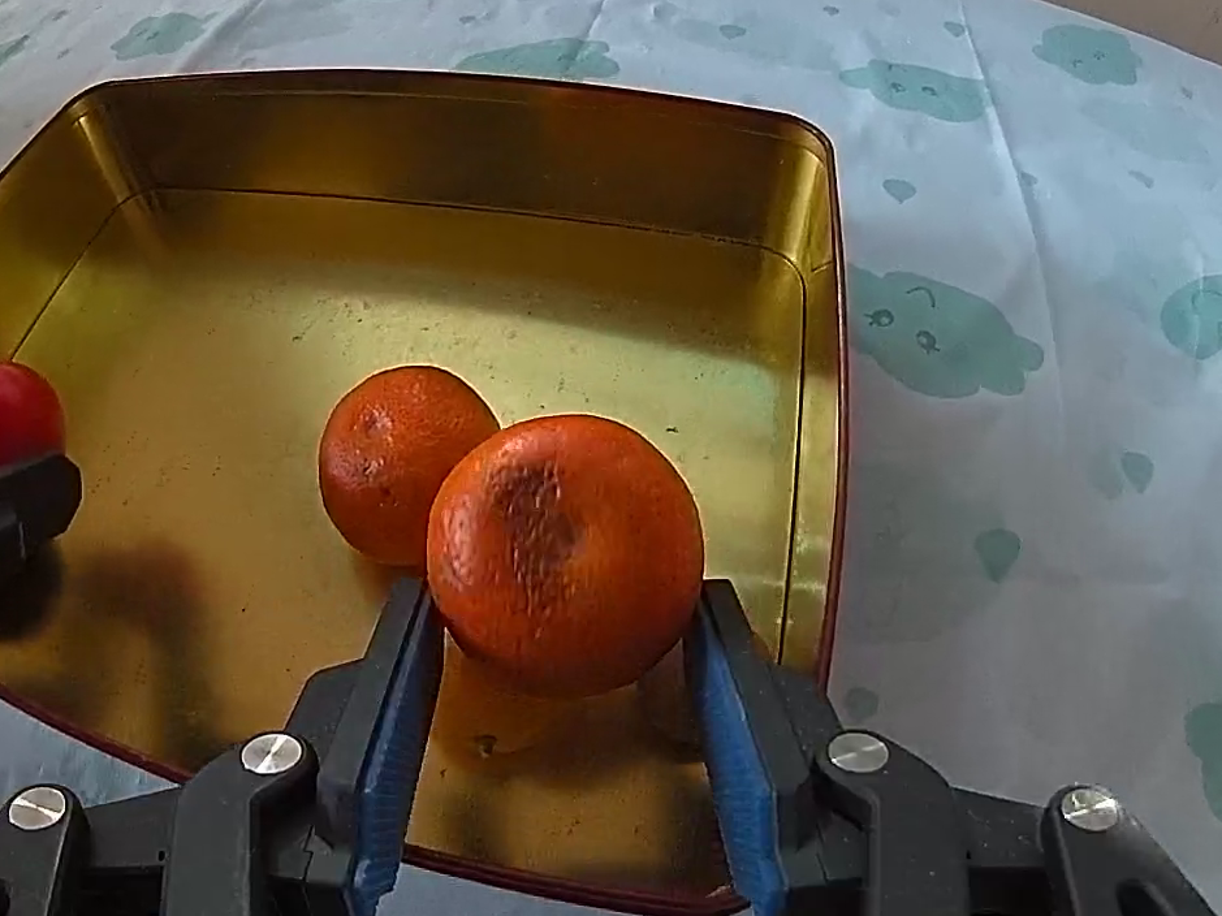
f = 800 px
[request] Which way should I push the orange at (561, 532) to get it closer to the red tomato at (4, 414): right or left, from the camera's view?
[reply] left
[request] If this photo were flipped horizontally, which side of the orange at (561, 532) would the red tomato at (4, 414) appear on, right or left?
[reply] right
